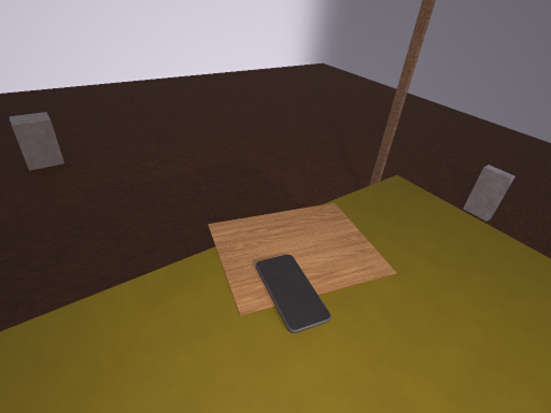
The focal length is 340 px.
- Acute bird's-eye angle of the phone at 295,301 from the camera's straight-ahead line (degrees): 27 degrees
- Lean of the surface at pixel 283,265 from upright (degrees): 90 degrees
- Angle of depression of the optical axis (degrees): 35 degrees
